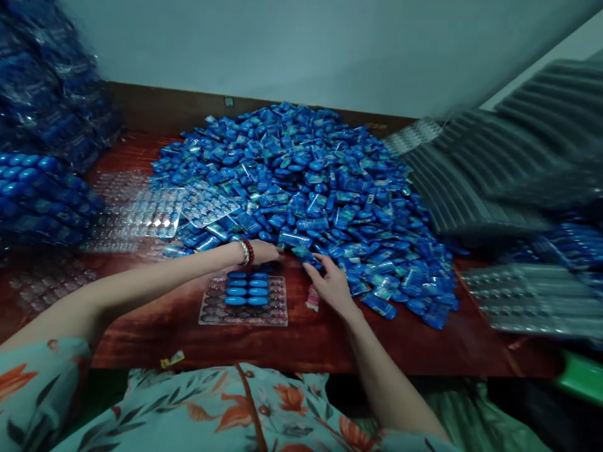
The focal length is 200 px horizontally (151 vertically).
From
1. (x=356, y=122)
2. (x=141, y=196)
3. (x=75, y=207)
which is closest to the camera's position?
(x=75, y=207)

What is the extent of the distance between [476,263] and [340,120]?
0.693 metres

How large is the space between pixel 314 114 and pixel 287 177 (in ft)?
1.100

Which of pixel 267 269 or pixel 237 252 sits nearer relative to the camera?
pixel 237 252

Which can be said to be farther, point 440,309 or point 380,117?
point 380,117

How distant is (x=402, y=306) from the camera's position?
49.8cm

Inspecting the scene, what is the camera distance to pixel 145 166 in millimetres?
527

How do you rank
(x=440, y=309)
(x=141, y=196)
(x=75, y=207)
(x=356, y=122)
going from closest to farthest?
1. (x=75, y=207)
2. (x=141, y=196)
3. (x=440, y=309)
4. (x=356, y=122)

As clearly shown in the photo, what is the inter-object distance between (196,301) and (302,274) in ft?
0.787

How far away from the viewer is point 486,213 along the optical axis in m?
0.540

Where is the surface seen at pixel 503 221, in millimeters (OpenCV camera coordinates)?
(422, -13, 549)

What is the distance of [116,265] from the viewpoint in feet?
1.166

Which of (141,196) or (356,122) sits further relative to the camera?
(356,122)

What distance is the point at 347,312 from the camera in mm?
347

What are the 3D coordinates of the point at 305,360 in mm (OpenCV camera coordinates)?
(3, 326, 376)

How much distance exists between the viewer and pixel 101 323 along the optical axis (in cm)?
16.4

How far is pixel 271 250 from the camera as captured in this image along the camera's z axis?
38.8 cm

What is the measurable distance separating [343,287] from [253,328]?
201 mm

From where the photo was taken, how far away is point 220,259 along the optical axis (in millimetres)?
291

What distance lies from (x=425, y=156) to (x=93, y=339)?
36.03 inches

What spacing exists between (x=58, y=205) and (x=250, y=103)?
2.194 feet

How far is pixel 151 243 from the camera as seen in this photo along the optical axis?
38.6cm

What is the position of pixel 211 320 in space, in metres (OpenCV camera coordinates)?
(-0.169, 0.240, 0.347)
